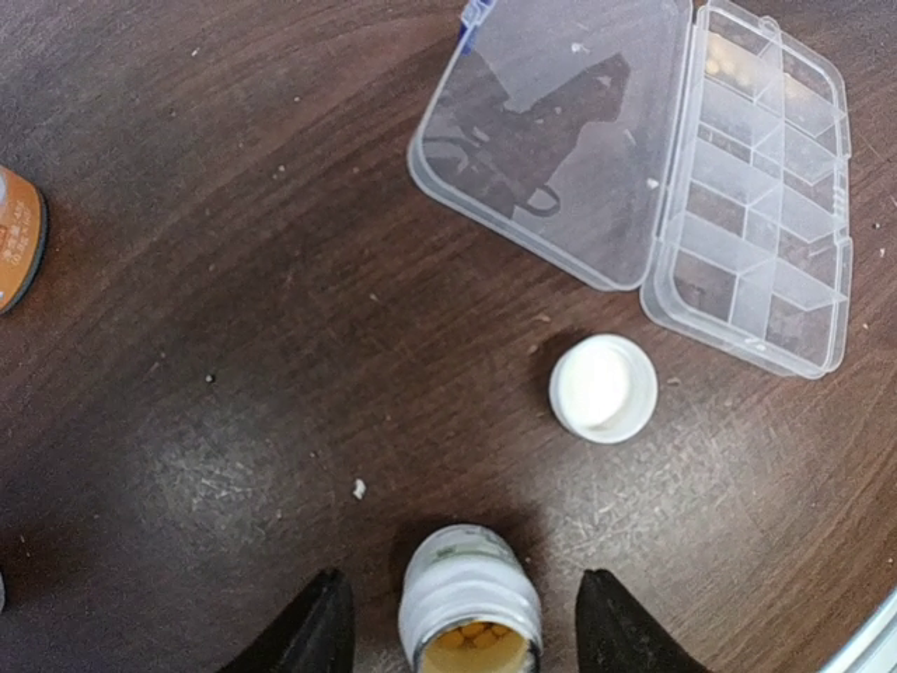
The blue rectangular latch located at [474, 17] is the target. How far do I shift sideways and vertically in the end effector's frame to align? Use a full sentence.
The alignment correction needed for the blue rectangular latch located at [474, 17] in the end effector's frame is 0.001 meters right and 0.121 meters up.
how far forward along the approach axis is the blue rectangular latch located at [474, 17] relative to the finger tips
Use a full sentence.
Along where the gripper points, the separation between its tips and the blue rectangular latch located at [474, 17] is 0.056 meters.
